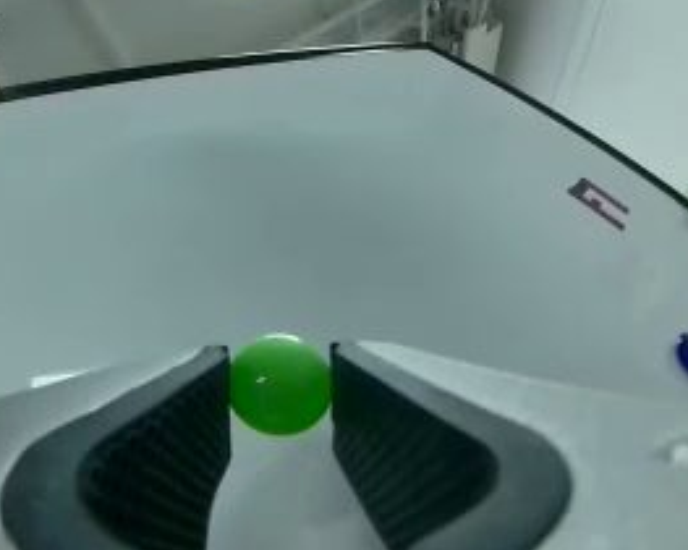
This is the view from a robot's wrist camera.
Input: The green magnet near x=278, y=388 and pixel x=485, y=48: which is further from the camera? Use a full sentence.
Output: Of the green magnet near x=278, y=388 and pixel x=485, y=48, the one sitting further away is pixel x=485, y=48.
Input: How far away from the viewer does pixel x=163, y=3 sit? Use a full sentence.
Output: Seen from the camera, pixel x=163, y=3 lies at a depth of 1.62 m.
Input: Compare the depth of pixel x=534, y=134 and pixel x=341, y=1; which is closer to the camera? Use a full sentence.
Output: The nearer to the camera, of pixel x=534, y=134 and pixel x=341, y=1, is pixel x=534, y=134.
